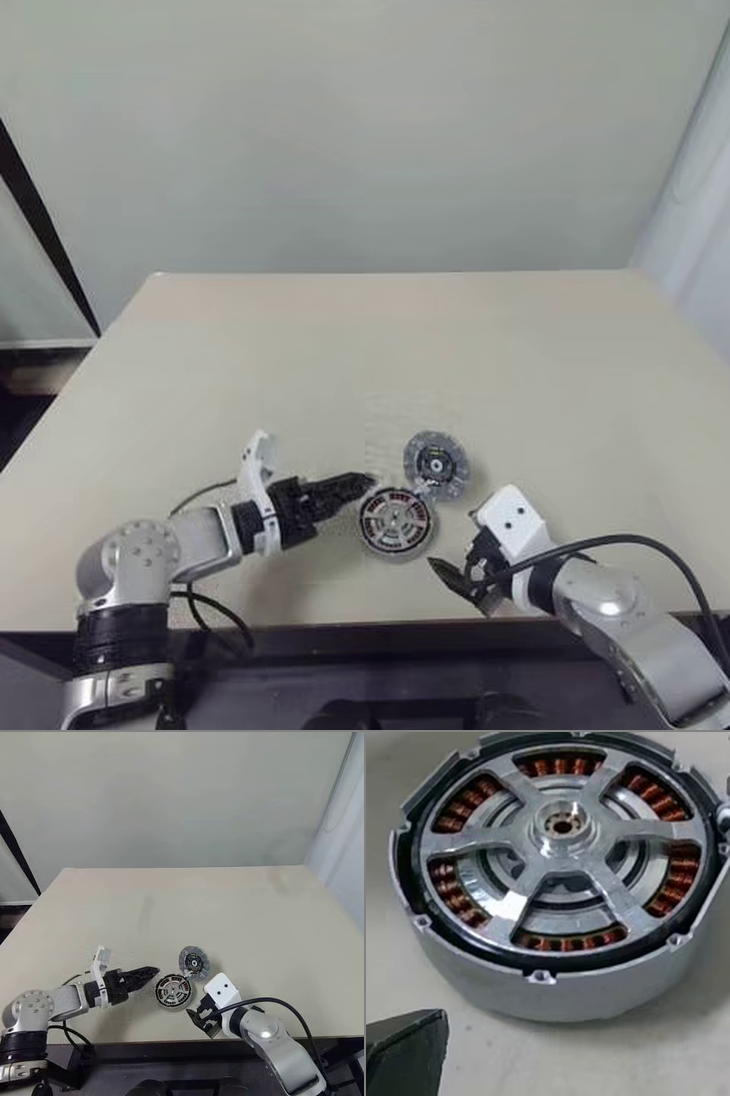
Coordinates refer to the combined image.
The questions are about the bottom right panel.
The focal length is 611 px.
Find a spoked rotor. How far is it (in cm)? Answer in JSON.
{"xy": [557, 855], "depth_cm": 16.5}
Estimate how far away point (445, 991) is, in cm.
17.3
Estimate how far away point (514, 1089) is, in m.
0.16
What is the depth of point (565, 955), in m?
0.15
